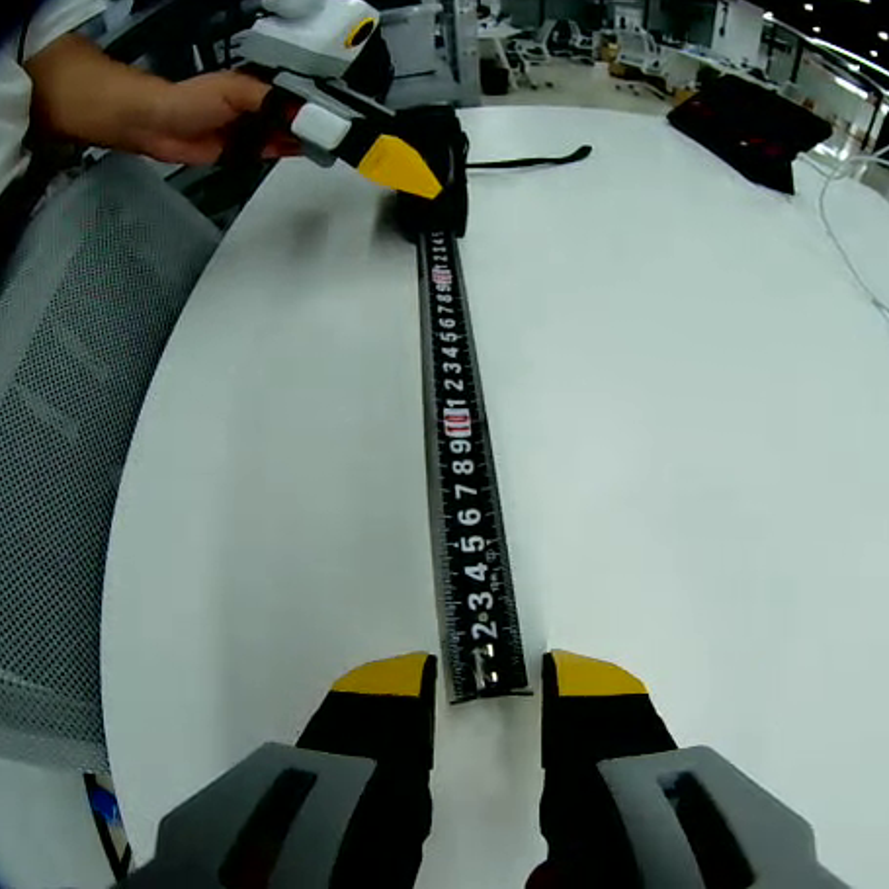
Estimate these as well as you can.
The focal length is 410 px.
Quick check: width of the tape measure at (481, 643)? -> 1.0 inches
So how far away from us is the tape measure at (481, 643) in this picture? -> 4.8 inches
